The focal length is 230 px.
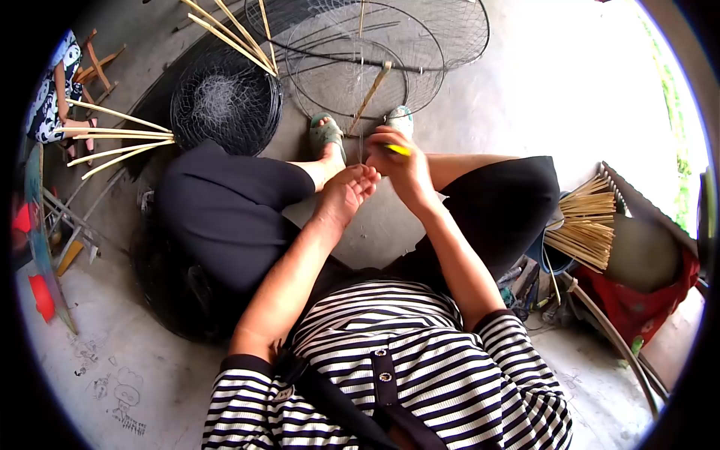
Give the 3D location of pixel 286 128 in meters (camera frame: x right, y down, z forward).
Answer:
(-0.213, -0.269, 0.582)

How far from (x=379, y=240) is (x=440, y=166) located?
1.065ft

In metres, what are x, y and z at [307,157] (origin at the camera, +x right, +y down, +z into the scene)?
(-0.143, -0.175, 0.576)

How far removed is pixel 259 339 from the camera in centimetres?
26.5

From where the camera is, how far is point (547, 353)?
619 millimetres

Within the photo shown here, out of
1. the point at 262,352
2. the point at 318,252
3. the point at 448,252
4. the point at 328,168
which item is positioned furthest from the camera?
the point at 328,168

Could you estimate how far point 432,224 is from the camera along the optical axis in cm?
32.0

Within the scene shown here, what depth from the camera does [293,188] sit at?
17.56 inches

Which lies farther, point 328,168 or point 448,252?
point 328,168

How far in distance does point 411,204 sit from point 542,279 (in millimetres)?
977

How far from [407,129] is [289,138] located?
0.33m

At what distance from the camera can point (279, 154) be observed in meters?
0.61

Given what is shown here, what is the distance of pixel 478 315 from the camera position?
301 mm

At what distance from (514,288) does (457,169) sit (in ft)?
2.25

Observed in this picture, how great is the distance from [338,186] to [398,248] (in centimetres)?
40.3

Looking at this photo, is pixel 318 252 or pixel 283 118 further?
pixel 283 118

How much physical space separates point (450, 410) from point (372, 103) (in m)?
0.68

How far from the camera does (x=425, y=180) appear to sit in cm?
31.5

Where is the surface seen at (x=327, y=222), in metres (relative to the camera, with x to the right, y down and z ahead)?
(-0.052, -0.003, 0.351)

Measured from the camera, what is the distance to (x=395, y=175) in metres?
0.32

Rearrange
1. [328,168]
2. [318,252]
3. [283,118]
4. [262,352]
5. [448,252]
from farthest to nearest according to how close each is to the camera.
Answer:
[283,118]
[328,168]
[318,252]
[448,252]
[262,352]

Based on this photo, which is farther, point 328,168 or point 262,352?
point 328,168

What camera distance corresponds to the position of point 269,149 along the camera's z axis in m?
0.60
